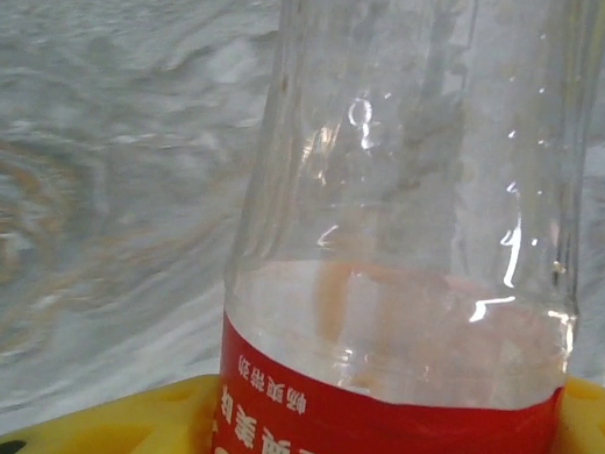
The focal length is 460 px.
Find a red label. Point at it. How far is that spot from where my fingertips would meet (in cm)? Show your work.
Where the fingertips would meet: pixel (371, 398), depth: about 9.3 cm
Red label: pixel (298, 440), depth: about 5.8 cm
Forward = object depth - fingertip depth = 5.8 - 9.3 = -3.5 cm
Right of the fingertips: about -1.0 cm
Down from the fingertips: about -0.8 cm
Straight-line distance = sqrt(forward^2 + right^2 + down^2) = sqrt((-3.5)^2 + (-1.0)^2 + (-0.8)^2) = 3.7 cm
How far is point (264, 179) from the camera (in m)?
0.201
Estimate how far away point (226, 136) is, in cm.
19.5
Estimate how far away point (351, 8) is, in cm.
22.5
